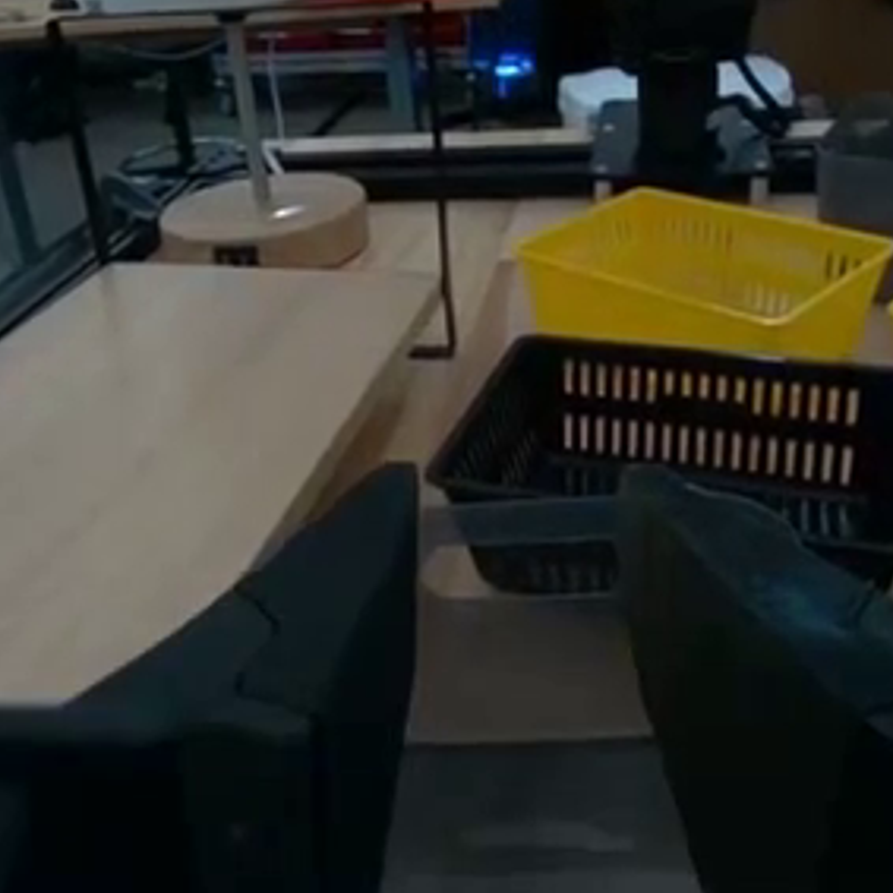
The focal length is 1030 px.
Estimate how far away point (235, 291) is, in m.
0.523
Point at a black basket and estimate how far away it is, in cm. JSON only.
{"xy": [784, 430], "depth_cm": 40.4}
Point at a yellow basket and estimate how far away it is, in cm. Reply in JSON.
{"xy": [803, 266], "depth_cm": 53.1}
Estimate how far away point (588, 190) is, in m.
0.777
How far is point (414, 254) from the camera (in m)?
0.701
